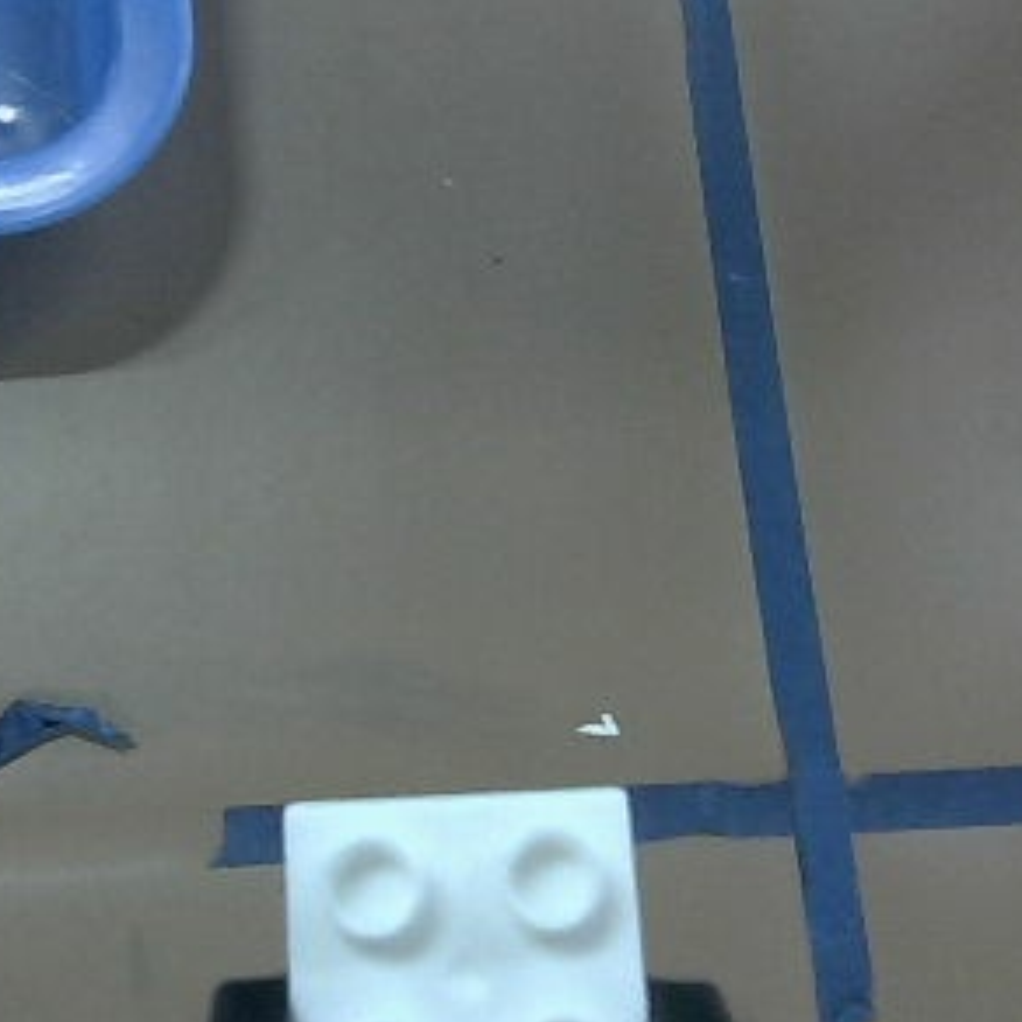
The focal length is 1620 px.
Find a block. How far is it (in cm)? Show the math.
Location: (460, 925)
Edges: (290, 989), (643, 972)
Span in pixels = √((643 − 290)² + (989 − 972)²) = 353 px
Actual span ≈ 3.1 cm
Distance from the camera = focal length × actual span / span in pixels = 1620 × 3.1 / 353 = 14.2 cm
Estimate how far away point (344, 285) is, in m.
0.307
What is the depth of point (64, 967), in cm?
27.3
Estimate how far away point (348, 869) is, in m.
0.146
